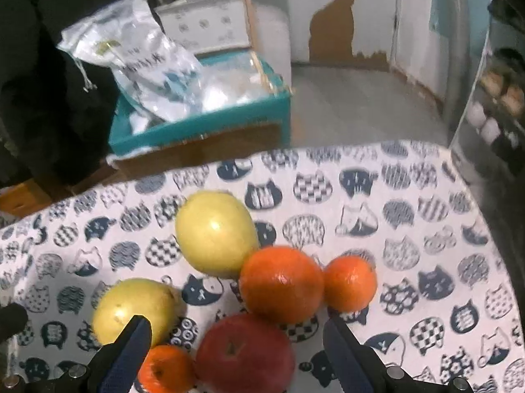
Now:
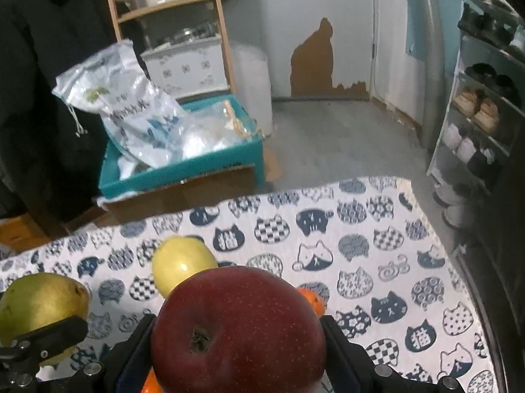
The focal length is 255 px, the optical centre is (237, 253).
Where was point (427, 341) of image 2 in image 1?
[470, 322]
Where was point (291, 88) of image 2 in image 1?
[309, 53]
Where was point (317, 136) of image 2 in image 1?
[337, 101]
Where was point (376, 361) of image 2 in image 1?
[423, 341]
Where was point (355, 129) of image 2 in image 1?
[376, 97]
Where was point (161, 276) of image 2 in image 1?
[189, 236]
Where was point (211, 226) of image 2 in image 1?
[243, 180]
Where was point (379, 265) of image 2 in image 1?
[425, 236]
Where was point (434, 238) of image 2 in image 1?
[477, 213]
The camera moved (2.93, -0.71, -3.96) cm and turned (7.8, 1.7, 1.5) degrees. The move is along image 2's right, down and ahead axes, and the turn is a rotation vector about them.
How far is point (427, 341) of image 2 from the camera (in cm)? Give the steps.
Same point in image 1: (470, 322)
Lens distortion: too large to triangulate
Estimated depth ~ 20.2 cm
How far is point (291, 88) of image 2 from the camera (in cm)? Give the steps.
Same point in image 1: (309, 53)
Lens distortion: too large to triangulate
Estimated depth ~ 134.0 cm
